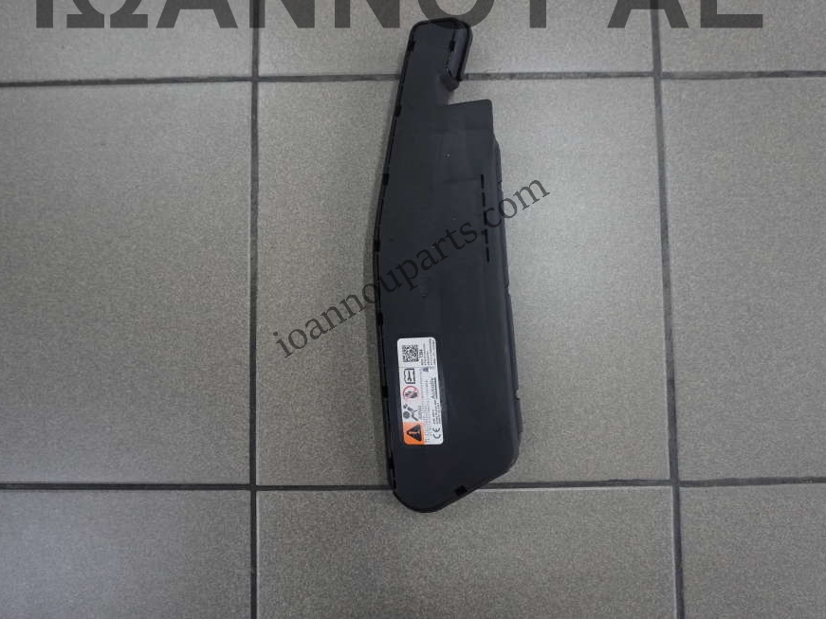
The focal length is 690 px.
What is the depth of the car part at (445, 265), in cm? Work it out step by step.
Edges: (420, 23), (458, 501)
True span ~ 38.2 cm
Span in pixels = sqrt((458 - 420)**2 + (501 - 23)**2) = 480 px
Distance = focal length * true span / span in pixels = 690 * 38.2 / 480 = 54.9 cm
